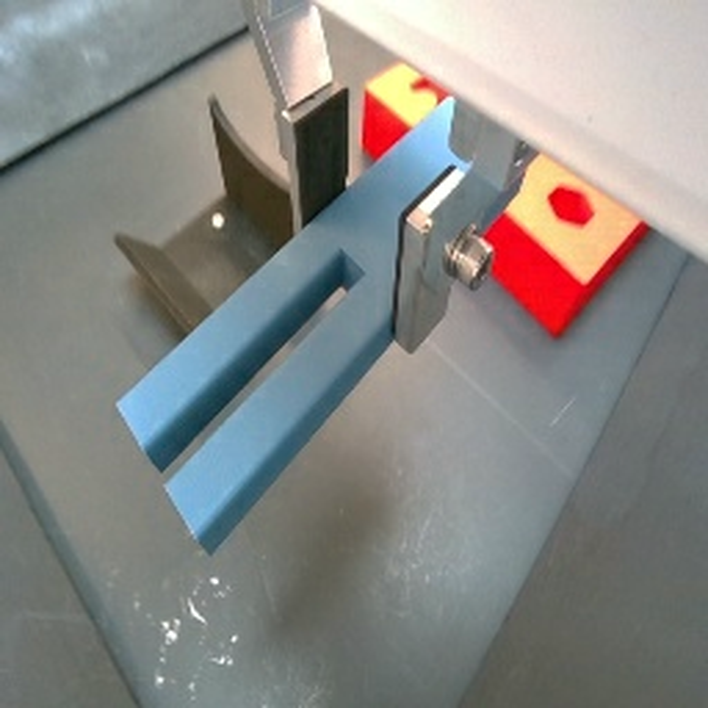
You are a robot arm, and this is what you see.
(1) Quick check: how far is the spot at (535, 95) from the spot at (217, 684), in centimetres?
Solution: Straight line: 25.4 cm.
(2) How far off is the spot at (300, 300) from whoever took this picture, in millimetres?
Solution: Roughly 135 mm from the viewpoint.
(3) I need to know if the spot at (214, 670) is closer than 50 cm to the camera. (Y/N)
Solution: Y
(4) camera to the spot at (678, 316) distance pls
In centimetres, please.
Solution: Roughly 32.4 cm.
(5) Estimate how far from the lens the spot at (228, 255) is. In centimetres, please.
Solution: 35.3 cm or so.
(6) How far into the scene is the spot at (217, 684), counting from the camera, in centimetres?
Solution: It's roughly 23.1 cm from the lens.
